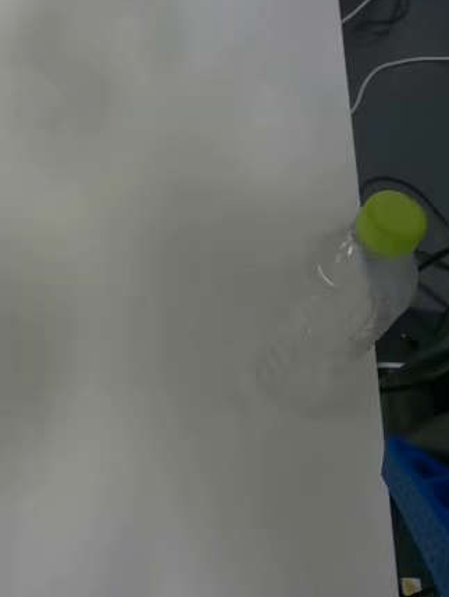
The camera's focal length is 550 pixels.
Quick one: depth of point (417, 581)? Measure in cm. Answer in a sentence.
The camera depth at point (417, 581) is 88.1 centimetres.
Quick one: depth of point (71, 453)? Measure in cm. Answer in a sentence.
The camera depth at point (71, 453) is 38.4 centimetres.
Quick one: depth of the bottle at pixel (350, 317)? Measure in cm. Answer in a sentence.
The camera depth at the bottle at pixel (350, 317) is 29.7 centimetres.
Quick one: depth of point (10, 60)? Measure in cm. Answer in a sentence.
The camera depth at point (10, 60) is 58.5 centimetres.
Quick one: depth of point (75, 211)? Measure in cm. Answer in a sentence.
The camera depth at point (75, 211) is 49.3 centimetres.
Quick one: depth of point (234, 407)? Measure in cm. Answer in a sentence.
The camera depth at point (234, 407) is 42.0 centimetres.
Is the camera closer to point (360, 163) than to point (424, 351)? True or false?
False
